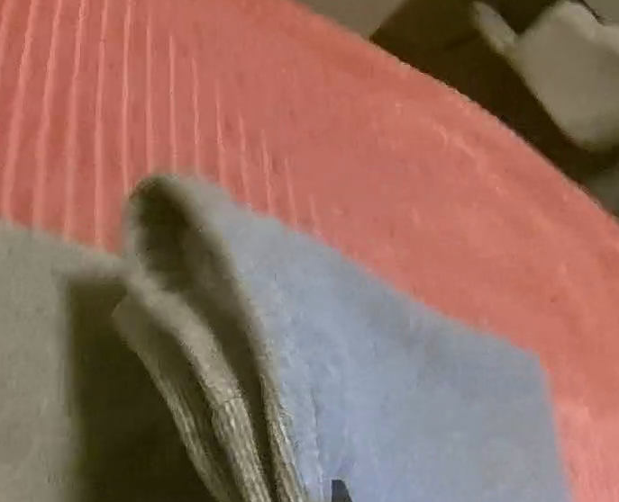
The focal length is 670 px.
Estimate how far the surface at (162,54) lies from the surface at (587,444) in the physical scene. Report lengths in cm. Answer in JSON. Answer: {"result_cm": 36.6}
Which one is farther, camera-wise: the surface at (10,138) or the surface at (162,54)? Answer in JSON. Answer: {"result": "surface at (162,54)"}
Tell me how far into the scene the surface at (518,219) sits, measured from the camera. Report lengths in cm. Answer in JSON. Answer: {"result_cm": 55.2}
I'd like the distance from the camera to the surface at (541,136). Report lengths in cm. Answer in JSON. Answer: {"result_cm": 160.4}
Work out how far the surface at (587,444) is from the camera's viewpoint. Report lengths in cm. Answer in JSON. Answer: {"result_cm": 42.4}
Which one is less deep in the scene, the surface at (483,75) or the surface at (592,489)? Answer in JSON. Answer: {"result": "surface at (592,489)"}
